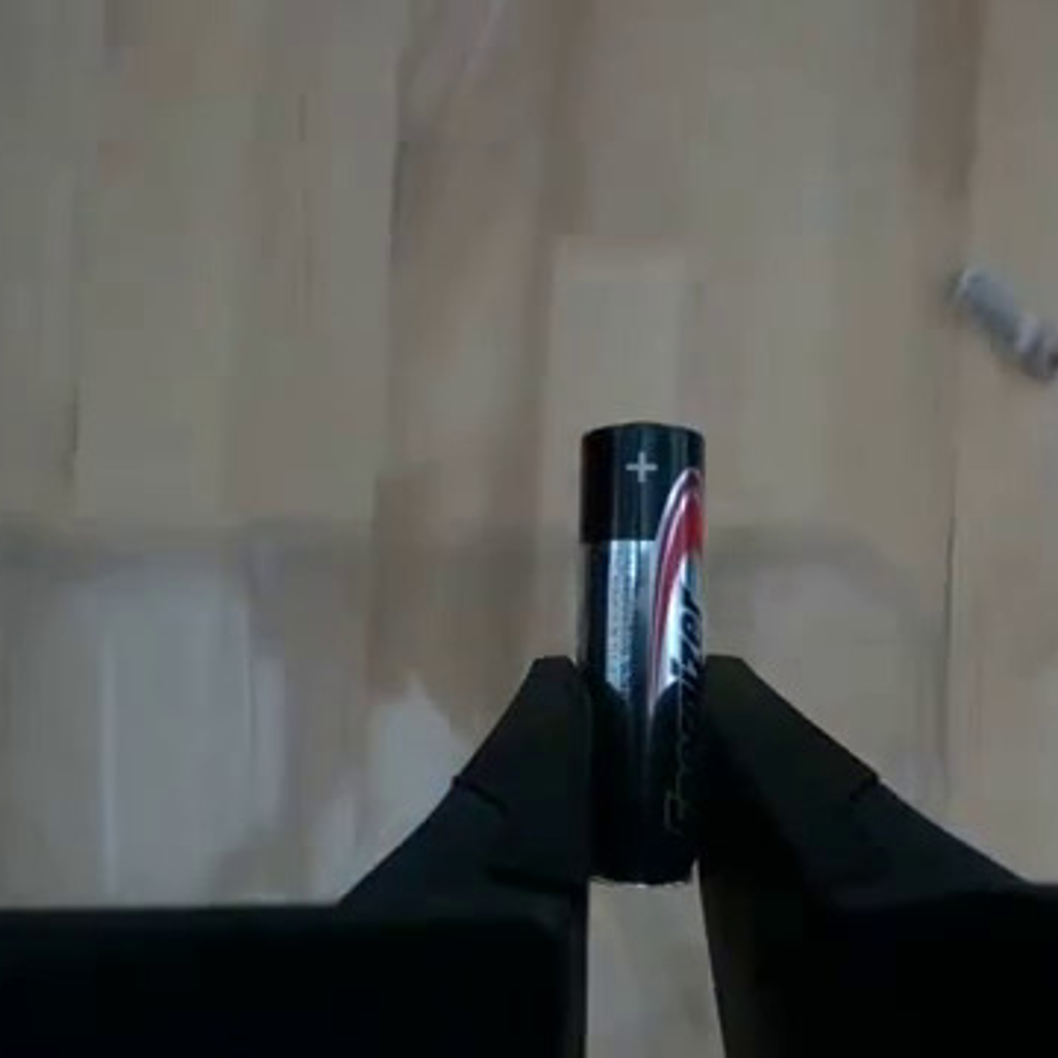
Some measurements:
What depth would a depth sensor at the camera report for the black-and-red battery at pixel (639, 648)? I need it in meters. Digits only.

0.094

What would you say the width of the black-and-red battery at pixel (639, 648) is? I need it in meters. Digits only.

0.013

Okay, and how long is the black-and-red battery at pixel (639, 648)? I need it in meters. Digits only.

0.045

